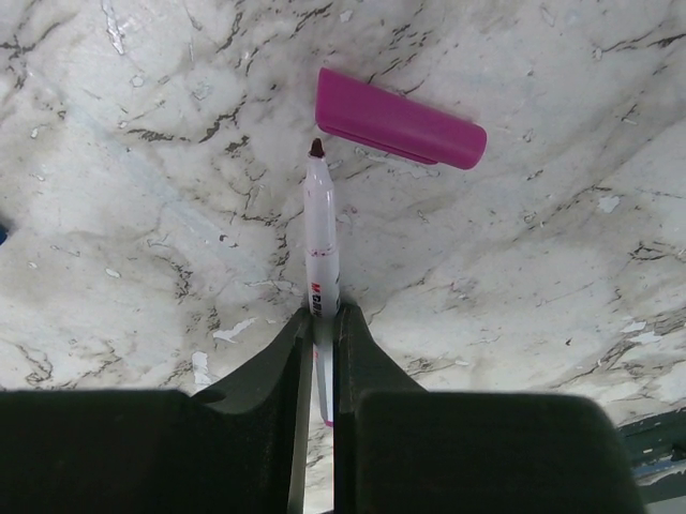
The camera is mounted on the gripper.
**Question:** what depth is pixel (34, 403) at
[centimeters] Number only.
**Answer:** 3.3

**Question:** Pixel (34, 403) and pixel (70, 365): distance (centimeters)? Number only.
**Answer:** 15.9

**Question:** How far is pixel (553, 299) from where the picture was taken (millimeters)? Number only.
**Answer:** 149

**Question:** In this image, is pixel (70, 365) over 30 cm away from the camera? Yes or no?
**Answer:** No.

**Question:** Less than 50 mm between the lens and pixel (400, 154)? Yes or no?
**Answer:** No.

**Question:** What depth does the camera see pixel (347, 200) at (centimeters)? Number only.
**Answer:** 11.8

